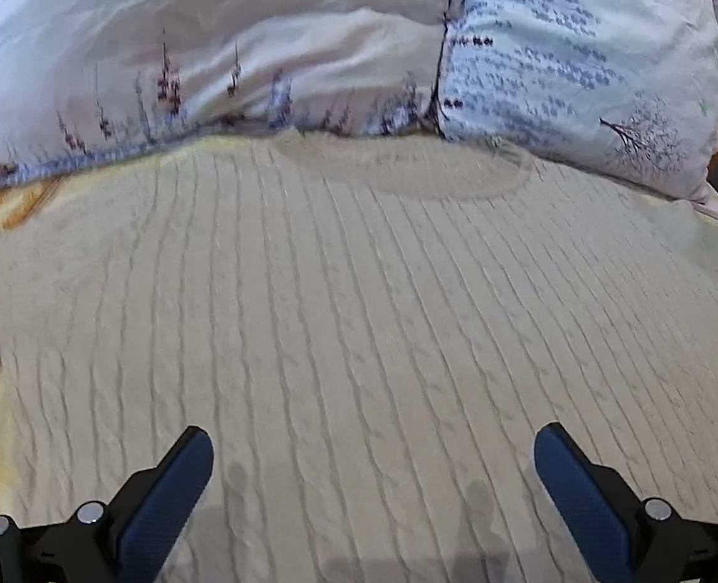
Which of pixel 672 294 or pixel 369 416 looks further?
pixel 672 294

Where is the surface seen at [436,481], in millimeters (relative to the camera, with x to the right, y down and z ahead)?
(27, 68, 126)

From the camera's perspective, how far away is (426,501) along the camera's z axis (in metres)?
0.12

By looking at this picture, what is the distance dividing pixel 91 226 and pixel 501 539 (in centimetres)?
27.7

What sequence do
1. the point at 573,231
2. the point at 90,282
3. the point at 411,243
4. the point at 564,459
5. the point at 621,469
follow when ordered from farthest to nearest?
the point at 573,231 > the point at 411,243 > the point at 90,282 > the point at 621,469 > the point at 564,459

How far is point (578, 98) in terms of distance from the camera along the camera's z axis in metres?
0.29

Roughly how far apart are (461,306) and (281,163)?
16.8 cm

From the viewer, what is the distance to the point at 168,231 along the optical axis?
206 millimetres

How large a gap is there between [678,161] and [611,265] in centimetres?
24.2

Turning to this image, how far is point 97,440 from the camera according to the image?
0.12 metres

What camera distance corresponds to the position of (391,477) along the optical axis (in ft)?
0.41

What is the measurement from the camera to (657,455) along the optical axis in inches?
5.27

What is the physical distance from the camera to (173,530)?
2.87 inches

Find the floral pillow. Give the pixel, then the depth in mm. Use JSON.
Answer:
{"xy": [264, 30], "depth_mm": 256}

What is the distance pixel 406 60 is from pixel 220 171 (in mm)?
184

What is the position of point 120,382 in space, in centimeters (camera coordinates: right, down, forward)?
(-10.1, 3.6, 13.8)

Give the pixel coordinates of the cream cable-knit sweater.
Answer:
(351,314)

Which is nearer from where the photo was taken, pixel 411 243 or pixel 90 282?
pixel 90 282

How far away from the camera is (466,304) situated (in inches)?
7.53
